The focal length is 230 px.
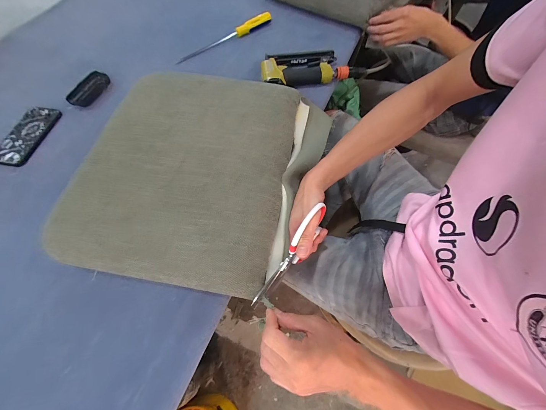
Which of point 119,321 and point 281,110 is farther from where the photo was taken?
point 281,110

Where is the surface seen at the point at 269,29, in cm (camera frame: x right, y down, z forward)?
(-1.0, -52.6, 69.0)

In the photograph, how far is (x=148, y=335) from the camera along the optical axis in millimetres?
360

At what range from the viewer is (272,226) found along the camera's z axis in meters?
0.383

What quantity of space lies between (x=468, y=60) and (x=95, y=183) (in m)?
0.606

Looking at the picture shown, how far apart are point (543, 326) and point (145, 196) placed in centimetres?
48.6

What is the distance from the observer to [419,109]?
0.373 m

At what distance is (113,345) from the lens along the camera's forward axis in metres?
0.351

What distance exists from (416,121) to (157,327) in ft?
1.772

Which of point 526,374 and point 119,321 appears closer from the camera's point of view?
point 526,374

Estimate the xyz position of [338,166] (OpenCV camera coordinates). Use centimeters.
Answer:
(11.2, -6.6, 39.2)

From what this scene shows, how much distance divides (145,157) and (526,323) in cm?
54.1

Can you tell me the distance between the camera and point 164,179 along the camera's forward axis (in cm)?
39.8

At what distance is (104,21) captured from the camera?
932 millimetres

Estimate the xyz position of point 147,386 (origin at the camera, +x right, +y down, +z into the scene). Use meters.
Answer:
(-0.181, 0.261, 0.331)

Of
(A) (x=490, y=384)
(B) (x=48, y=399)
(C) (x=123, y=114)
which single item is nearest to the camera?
(A) (x=490, y=384)

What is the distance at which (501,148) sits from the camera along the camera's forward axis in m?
0.264

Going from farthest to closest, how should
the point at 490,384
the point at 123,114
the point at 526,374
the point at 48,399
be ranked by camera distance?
the point at 123,114 → the point at 48,399 → the point at 490,384 → the point at 526,374

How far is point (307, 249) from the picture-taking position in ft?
1.126

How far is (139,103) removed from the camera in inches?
18.74

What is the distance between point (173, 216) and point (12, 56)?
839mm

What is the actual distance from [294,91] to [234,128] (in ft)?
0.593

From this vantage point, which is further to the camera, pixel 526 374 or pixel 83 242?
pixel 83 242
